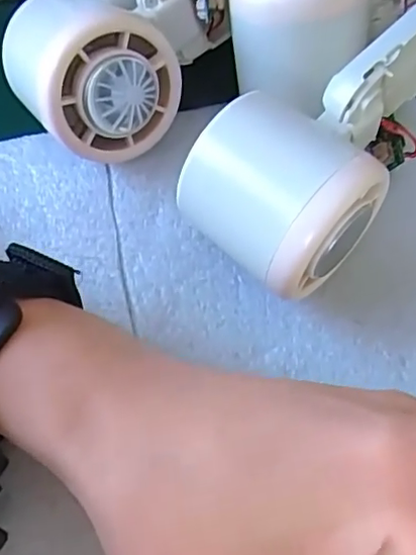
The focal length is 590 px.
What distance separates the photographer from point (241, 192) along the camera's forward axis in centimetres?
19.9

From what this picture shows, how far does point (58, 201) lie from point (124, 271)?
0.04 m

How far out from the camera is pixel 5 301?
153mm

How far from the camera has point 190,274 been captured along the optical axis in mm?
225

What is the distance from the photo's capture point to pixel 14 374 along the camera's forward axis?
0.14 meters

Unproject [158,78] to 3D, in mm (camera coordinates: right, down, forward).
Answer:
(-19, -77, 233)

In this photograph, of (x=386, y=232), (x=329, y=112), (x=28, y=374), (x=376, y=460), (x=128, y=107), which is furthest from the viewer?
(x=128, y=107)

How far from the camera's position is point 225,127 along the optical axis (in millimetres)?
197

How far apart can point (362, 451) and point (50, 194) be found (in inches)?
6.69

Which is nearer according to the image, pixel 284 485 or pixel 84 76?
pixel 284 485

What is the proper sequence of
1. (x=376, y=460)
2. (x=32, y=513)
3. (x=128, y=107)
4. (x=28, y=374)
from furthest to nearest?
(x=128, y=107) → (x=32, y=513) → (x=28, y=374) → (x=376, y=460)

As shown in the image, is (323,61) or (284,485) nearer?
(284,485)

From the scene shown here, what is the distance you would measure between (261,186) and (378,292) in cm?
6.7

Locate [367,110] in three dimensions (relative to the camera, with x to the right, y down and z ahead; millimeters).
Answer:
(56, -58, 206)

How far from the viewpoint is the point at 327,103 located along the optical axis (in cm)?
21.2

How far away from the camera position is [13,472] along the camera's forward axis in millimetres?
190

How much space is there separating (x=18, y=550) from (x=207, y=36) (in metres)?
0.21

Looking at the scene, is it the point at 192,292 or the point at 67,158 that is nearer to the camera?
the point at 192,292

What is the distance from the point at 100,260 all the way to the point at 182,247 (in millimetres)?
31

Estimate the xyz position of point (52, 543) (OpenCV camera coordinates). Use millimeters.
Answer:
(-47, 81, 182)

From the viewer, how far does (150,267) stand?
0.23 meters

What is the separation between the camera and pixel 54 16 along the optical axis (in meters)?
0.23

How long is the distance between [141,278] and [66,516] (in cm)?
8.5
